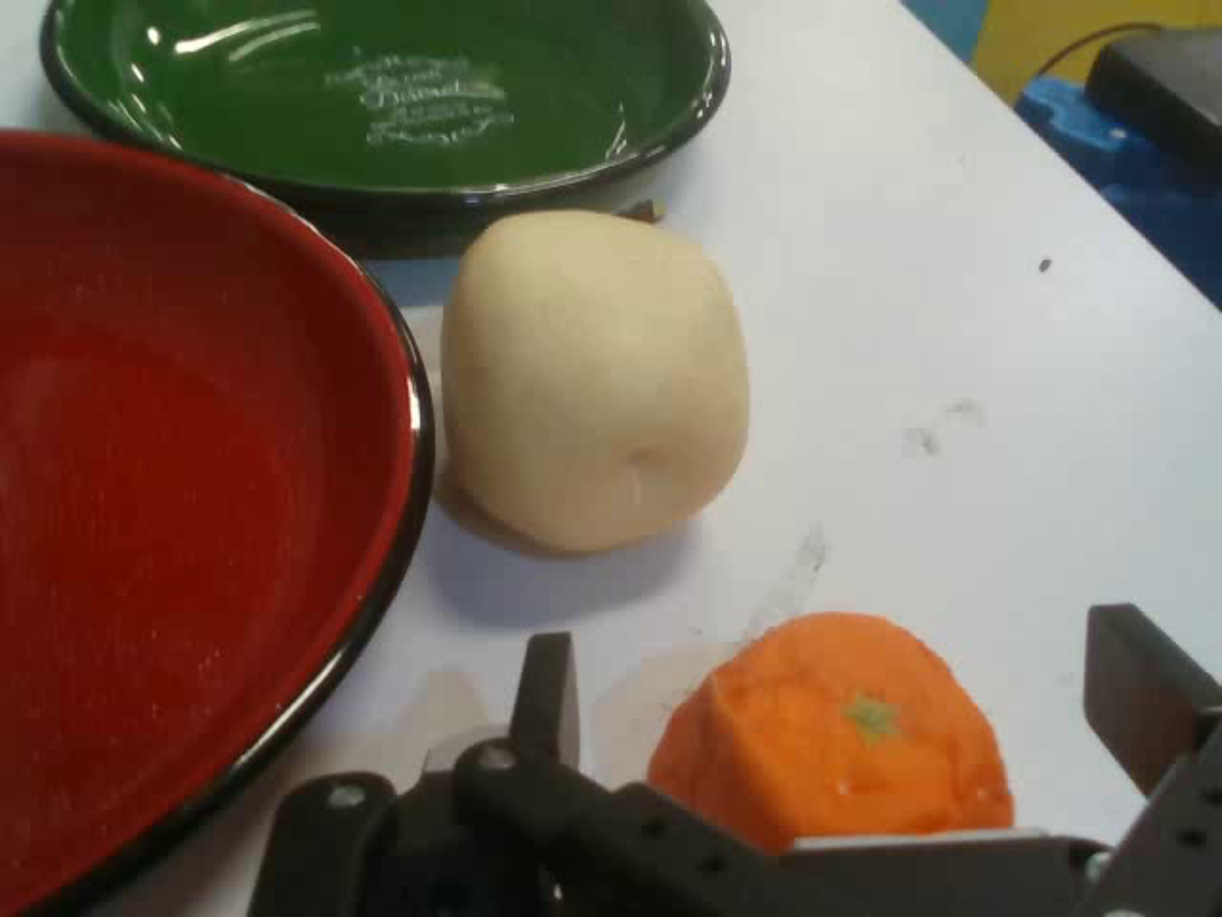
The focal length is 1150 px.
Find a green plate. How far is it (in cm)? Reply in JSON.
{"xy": [380, 94], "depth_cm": 41.3}
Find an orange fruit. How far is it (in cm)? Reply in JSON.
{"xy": [841, 746], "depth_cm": 18.6}
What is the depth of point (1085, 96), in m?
0.96
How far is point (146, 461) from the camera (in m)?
0.28
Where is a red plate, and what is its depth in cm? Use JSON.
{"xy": [170, 499], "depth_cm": 26.7}
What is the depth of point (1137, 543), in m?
0.29
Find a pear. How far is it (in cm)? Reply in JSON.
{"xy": [594, 377], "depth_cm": 23.1}
